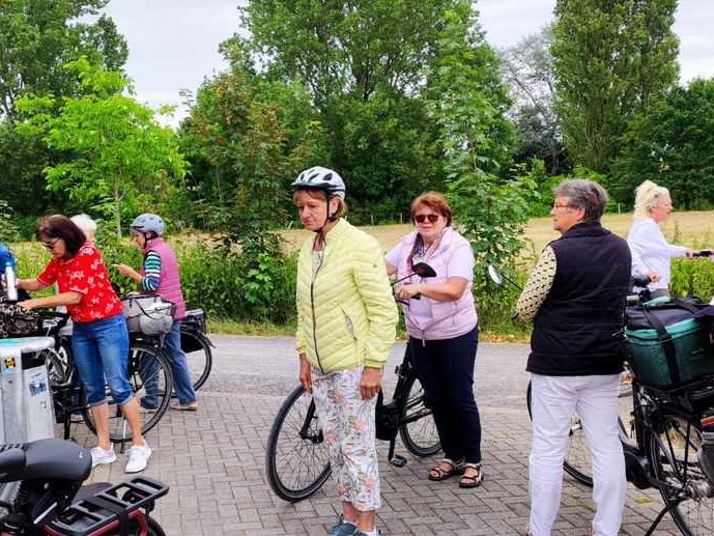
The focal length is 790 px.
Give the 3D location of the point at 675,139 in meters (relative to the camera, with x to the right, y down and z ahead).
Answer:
(19.24, -7.82, 49.92)

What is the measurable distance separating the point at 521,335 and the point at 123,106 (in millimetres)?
7632

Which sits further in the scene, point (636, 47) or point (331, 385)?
point (636, 47)

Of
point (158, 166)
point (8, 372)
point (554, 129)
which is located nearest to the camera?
point (8, 372)

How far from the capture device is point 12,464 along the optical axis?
237 cm

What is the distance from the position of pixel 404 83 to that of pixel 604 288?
43.8 meters

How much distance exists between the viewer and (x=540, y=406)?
390 cm

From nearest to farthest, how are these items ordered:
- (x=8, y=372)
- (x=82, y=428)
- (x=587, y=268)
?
(x=587, y=268)
(x=8, y=372)
(x=82, y=428)

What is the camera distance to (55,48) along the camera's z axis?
4657 cm

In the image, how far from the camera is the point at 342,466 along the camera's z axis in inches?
160

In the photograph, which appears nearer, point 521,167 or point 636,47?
point 521,167

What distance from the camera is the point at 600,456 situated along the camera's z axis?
3.88 meters

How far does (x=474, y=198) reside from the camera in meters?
11.6

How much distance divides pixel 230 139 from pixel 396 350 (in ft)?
15.2

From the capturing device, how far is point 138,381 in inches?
254

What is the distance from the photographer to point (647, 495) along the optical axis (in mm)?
4874

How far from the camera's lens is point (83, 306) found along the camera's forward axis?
4994mm

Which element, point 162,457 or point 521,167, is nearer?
point 162,457

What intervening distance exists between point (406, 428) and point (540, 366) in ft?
5.53

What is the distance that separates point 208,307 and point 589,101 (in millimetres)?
42190

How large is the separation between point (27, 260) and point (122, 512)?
14.2 m

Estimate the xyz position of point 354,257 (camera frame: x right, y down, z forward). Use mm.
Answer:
(-13, -51, 3871)

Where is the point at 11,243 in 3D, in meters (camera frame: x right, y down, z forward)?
(-7.15, -0.52, 15.77)
